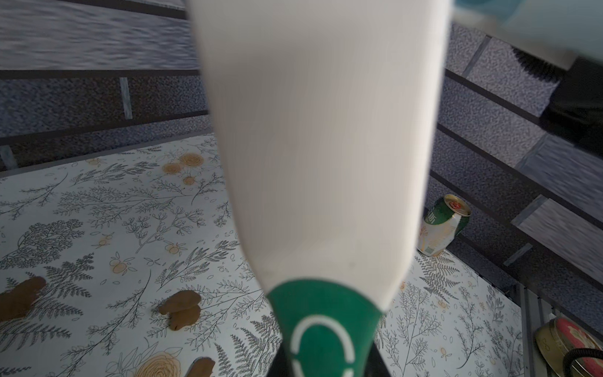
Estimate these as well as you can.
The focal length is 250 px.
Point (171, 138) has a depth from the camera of 53.2 cm.
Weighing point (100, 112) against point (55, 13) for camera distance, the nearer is point (55, 13).
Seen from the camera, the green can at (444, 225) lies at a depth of 43.3 cm.
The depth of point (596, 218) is 39.8 cm.
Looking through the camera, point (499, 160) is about 46.4 cm away.
